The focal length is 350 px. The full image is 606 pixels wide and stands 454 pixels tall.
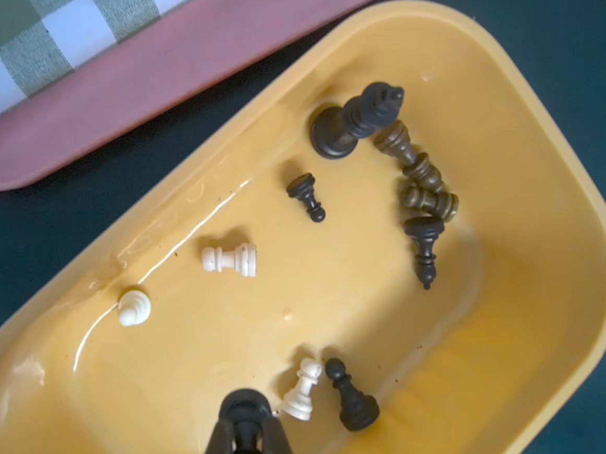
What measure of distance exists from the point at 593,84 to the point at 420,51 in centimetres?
15.5

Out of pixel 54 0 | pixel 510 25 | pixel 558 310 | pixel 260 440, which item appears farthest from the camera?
pixel 510 25

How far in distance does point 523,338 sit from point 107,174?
0.215 m

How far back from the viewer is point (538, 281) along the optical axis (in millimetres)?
186

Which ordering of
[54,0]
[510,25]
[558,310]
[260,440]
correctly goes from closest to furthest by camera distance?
[260,440] → [54,0] → [558,310] → [510,25]

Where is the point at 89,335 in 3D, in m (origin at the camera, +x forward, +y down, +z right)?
(0.156, 0.050, -0.106)

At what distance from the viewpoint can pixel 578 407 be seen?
24.3 centimetres

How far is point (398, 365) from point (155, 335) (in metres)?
0.134

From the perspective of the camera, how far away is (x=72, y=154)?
15.0cm

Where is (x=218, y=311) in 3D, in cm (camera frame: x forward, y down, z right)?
(17.6, 4.1, -4.5)

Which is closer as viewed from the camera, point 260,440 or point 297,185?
point 260,440

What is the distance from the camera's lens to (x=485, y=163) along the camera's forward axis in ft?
0.599

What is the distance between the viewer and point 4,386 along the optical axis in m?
0.106

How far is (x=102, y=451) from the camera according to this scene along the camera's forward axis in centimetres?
15.2

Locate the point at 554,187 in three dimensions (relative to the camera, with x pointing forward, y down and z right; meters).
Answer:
(0.165, -0.014, 0.101)

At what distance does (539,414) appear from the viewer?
152 millimetres

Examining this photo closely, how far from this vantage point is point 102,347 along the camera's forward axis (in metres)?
0.158

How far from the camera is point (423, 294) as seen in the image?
21.0 centimetres

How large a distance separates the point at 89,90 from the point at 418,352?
215mm

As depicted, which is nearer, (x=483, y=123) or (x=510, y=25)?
(x=483, y=123)

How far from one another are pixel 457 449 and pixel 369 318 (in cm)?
6.7

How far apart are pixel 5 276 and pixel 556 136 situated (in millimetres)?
248
